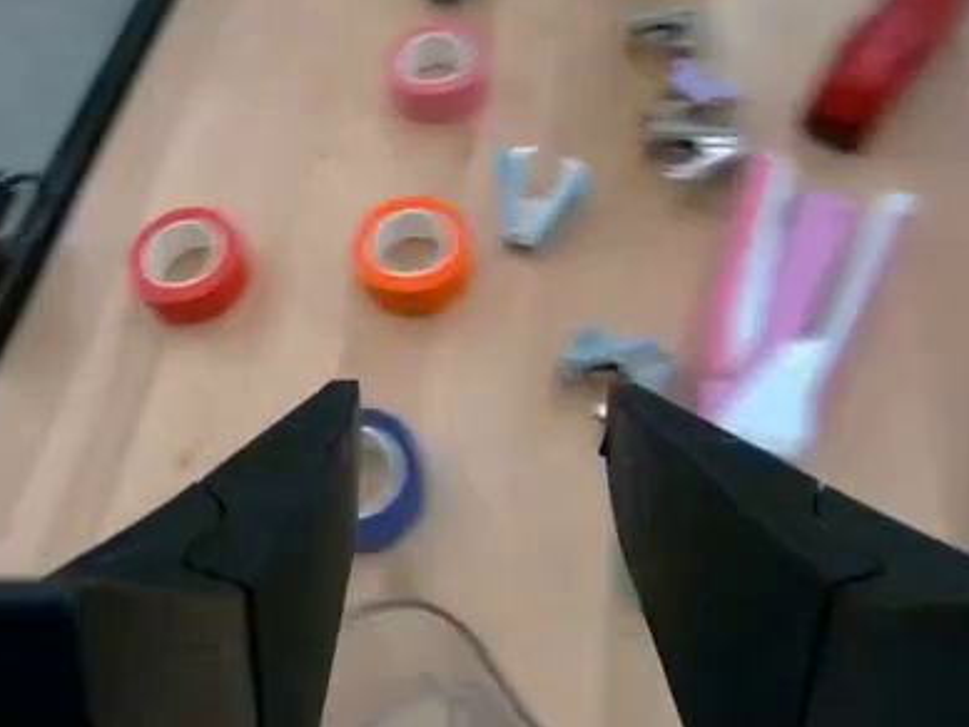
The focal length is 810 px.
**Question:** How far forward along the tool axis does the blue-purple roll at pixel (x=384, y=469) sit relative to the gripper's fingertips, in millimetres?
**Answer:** 227

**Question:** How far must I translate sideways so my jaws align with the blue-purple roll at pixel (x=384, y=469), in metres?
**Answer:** 0.025 to the left

